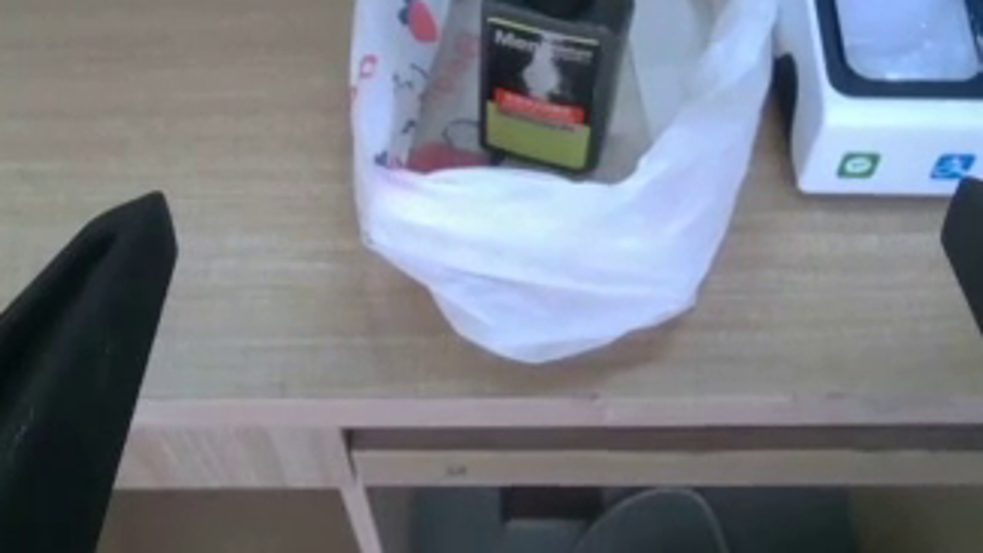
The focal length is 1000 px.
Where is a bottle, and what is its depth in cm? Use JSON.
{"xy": [561, 7], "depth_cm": 40.5}
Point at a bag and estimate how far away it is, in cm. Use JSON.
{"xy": [561, 261], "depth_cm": 38.1}
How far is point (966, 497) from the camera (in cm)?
86.5
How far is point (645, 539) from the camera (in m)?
1.077
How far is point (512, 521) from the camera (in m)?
1.089
